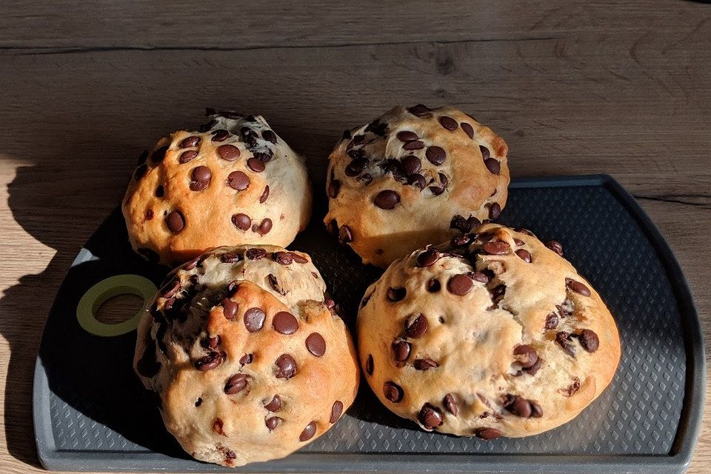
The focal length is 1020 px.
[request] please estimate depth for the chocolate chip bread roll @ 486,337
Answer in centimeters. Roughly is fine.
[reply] It's 42 centimeters away.
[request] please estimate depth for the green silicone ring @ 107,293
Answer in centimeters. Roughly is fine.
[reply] It's 50 centimeters away.
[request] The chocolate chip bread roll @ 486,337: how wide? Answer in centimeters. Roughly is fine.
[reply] About 11 centimeters across.
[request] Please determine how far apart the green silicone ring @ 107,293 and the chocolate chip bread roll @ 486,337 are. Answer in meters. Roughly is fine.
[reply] 0.20 meters or so.
